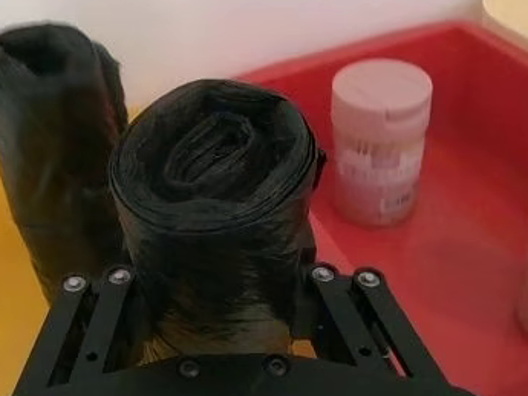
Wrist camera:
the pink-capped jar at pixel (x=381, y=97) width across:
1.9 in
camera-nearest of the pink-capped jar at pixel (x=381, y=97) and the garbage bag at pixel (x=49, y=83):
the garbage bag
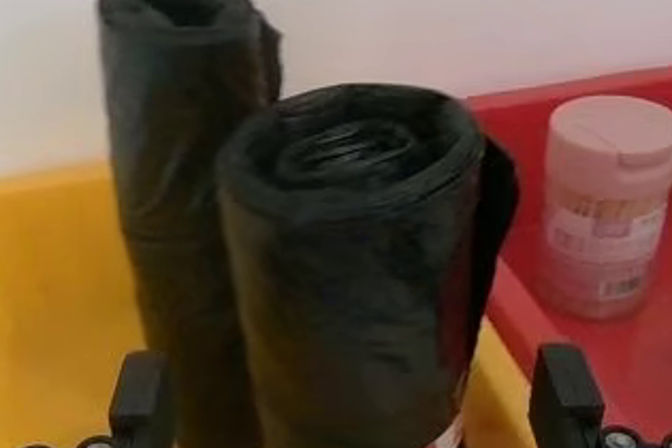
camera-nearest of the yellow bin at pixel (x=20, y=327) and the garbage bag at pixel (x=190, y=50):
the garbage bag
